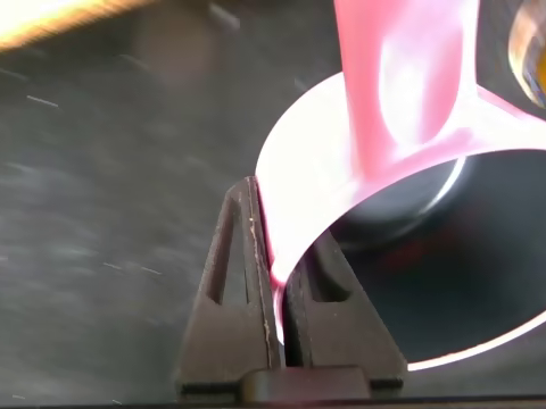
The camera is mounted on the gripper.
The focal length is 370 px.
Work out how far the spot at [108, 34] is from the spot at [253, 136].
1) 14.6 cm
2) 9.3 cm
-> 2
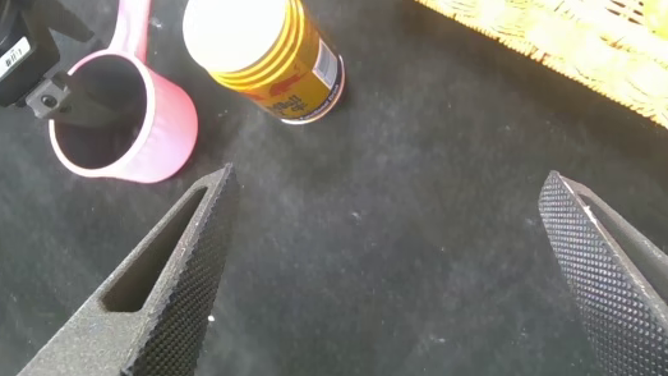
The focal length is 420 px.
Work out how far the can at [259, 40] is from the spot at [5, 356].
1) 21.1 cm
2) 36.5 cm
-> 2
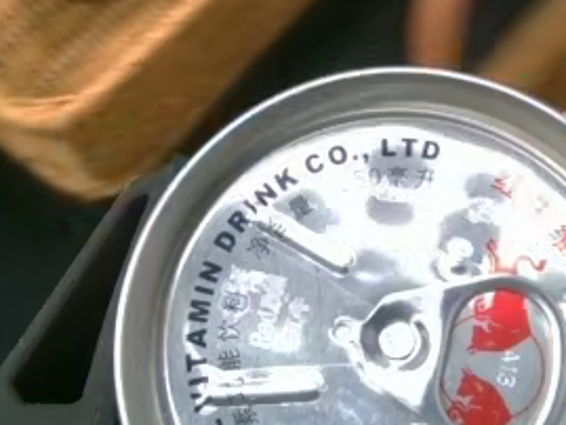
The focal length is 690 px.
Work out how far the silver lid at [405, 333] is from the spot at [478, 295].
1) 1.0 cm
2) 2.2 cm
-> 1
